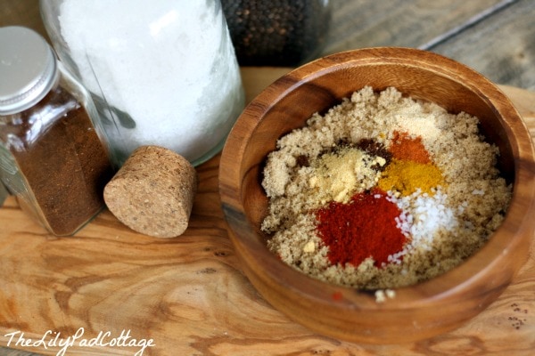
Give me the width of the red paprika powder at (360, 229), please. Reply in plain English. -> The red paprika powder at (360, 229): about 4.0cm.
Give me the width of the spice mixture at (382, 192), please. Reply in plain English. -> The spice mixture at (382, 192): about 12.3cm.
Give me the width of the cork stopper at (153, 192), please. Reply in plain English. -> The cork stopper at (153, 192): about 4.8cm.
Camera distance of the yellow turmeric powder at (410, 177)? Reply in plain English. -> That's 57.5cm.
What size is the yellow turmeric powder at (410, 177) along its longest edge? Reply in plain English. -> Around 3.2cm long.
